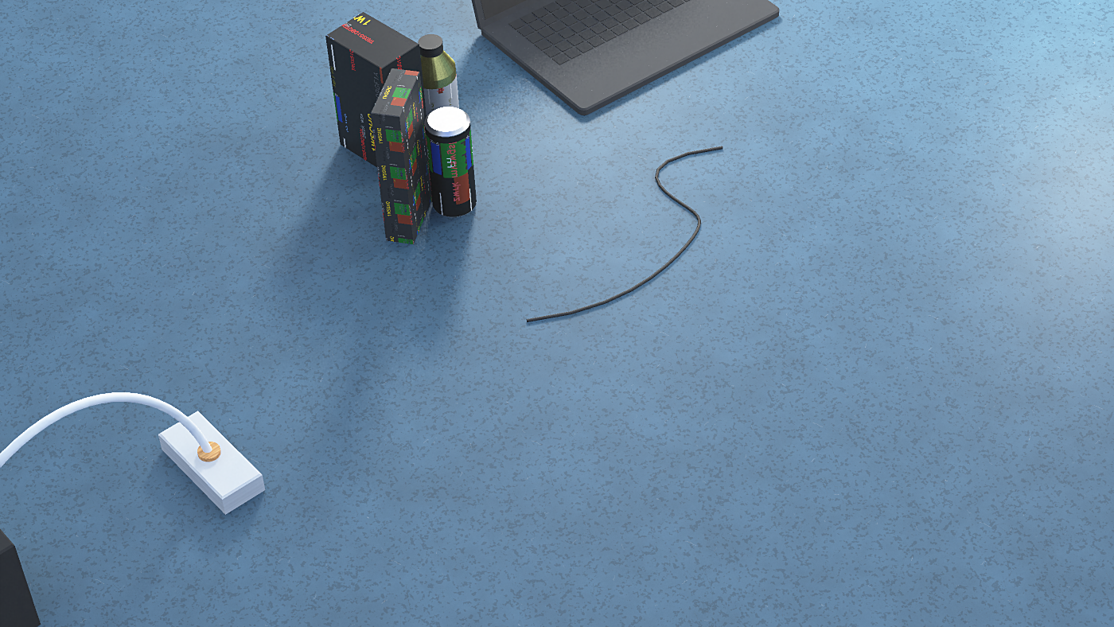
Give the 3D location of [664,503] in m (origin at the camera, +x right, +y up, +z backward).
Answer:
(0.112, -0.199, -2.285)

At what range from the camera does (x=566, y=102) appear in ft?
9.024

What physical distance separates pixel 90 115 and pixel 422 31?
444 mm

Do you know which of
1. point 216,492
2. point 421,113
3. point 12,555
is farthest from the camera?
point 421,113

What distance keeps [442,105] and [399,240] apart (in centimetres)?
20.5

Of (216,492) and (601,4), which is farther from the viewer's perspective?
(601,4)

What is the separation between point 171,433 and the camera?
234.1 centimetres

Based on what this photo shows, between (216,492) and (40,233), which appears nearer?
(216,492)

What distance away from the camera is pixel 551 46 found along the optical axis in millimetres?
2820

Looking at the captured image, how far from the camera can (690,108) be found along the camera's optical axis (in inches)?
107.89

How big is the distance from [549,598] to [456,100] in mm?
753

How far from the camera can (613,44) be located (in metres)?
2.819

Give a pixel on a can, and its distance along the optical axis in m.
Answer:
[450,161], 2.544 m

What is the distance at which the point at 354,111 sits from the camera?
104.08 inches

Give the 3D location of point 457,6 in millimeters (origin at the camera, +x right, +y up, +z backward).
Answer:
(-132, 408, -2907)

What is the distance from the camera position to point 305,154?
8.866 feet

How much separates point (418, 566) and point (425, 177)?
0.547 meters

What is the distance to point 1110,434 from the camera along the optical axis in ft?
7.649
